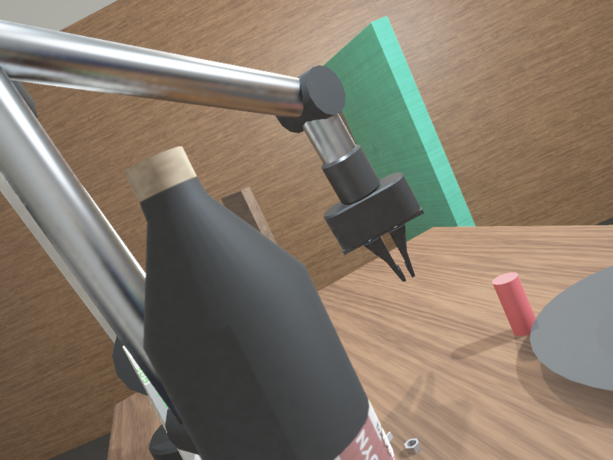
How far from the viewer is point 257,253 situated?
24.1 cm

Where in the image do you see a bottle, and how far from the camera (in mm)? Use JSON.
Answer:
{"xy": [242, 333], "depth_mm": 222}

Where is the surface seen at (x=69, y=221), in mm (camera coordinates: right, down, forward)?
(-173, -6, 385)

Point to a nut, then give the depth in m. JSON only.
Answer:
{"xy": [412, 446], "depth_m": 0.471}

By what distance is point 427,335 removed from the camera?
691 millimetres

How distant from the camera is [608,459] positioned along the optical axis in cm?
37.0

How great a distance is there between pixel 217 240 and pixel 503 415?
1.159 ft

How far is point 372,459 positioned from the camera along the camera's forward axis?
0.815 feet

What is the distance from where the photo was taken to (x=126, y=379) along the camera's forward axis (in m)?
0.606

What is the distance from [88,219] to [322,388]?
0.243 metres

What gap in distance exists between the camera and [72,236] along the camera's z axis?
38.6cm

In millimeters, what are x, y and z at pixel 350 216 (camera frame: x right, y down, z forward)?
(50, -15, 603)

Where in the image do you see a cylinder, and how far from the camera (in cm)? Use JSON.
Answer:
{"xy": [515, 303], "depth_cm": 57.3}

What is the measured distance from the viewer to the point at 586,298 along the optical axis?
1.869 feet

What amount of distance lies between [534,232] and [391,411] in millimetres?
478

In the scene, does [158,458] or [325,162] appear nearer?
[325,162]

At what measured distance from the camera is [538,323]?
55.0 cm

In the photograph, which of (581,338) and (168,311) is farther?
(581,338)

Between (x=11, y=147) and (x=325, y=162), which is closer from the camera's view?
(x=11, y=147)

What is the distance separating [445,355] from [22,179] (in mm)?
476
